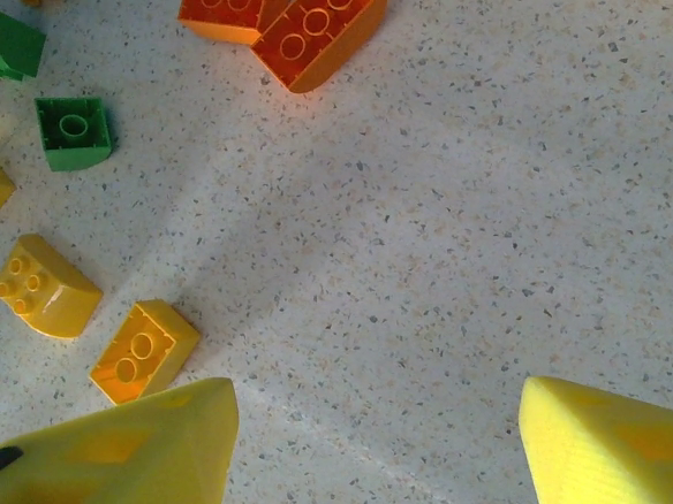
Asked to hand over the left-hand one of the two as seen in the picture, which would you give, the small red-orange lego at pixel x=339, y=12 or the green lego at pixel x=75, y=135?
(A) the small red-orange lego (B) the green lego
B
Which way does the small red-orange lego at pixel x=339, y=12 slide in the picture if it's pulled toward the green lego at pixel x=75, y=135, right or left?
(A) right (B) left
B
